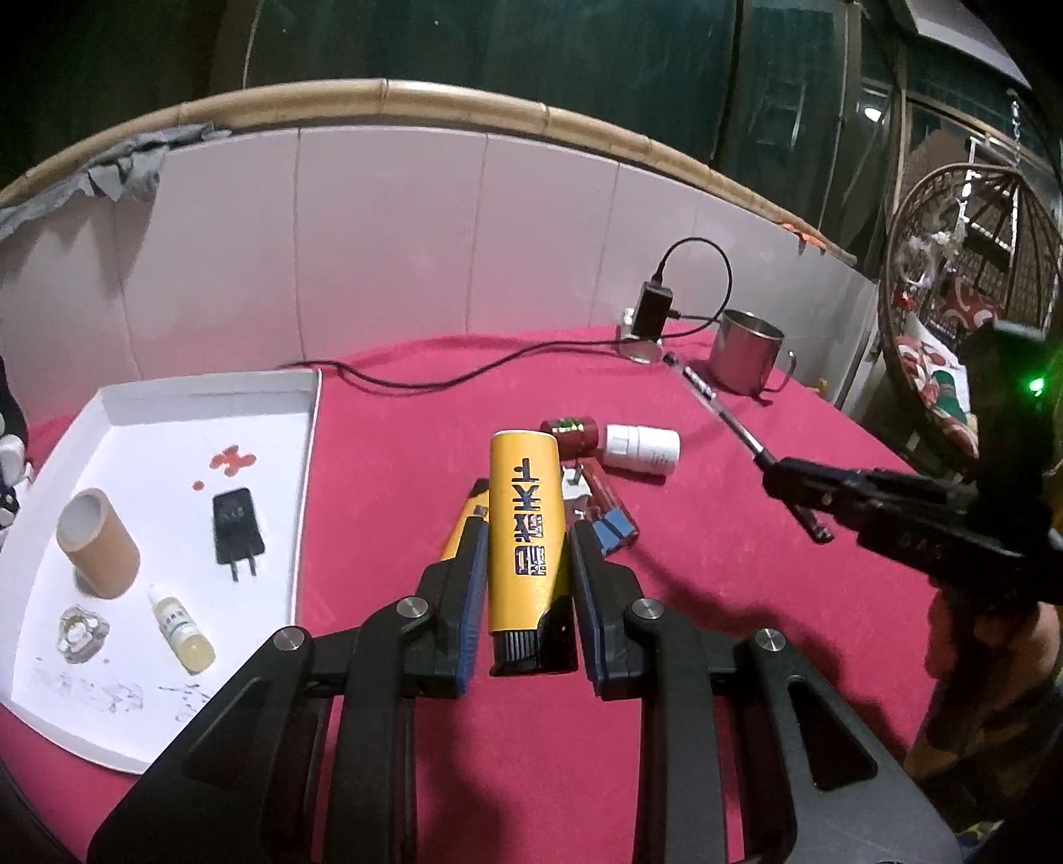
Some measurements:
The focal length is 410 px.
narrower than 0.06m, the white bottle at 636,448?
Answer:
Yes
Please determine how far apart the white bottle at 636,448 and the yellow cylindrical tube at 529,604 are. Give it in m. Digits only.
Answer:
0.222
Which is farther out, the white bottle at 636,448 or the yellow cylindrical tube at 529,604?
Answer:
white bottle
